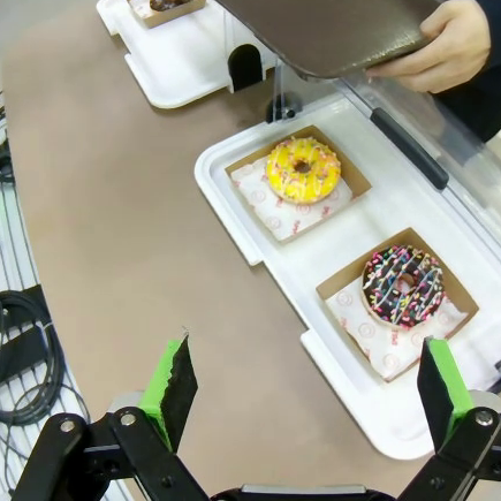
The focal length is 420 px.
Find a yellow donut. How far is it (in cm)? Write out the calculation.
Pixel: (303, 169)
Edges: (266, 171), (340, 171)
Size in the image = 340 - 266 = 74 px
True size: about 9.4 cm
Distance from the camera = focal length * true size / size in the image = 420 * 9.4 / 74 = 53.4 cm
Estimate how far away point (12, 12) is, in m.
2.074
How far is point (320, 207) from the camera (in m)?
0.525
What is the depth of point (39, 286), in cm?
61.5
